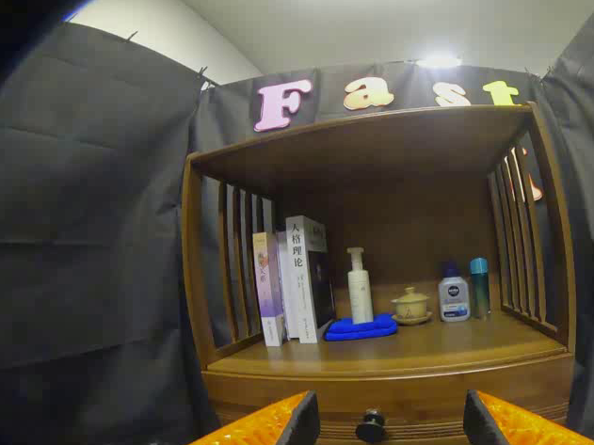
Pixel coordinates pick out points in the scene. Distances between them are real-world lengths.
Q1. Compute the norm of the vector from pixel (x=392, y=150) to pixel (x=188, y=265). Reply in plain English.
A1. I get 41.2 cm.

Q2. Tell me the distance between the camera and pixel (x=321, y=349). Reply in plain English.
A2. Its depth is about 49.4 cm.

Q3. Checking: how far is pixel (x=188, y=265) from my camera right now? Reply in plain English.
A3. 48.0 cm.

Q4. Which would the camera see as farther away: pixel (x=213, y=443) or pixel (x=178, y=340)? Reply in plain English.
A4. Pixel (x=178, y=340).

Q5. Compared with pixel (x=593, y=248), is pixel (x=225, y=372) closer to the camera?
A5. yes

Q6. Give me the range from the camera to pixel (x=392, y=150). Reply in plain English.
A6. I'd estimate 52.7 cm.

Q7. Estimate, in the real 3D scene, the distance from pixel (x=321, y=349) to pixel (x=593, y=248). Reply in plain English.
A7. approx 108.3 cm

